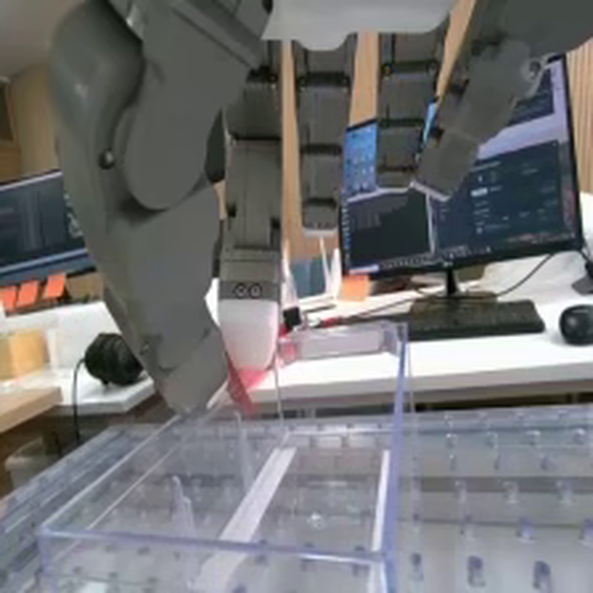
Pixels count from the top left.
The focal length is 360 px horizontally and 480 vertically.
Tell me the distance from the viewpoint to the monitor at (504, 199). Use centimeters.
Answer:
Roughly 81.8 cm.
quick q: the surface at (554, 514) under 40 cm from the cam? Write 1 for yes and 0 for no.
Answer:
1
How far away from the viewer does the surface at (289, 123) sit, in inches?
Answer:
Somewhere near 110.0 in.
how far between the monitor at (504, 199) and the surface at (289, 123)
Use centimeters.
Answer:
Looks like 221.4 cm.
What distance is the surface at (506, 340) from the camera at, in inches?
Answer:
Looks like 24.4 in.
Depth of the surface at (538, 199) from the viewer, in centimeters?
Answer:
78.8 cm or so.
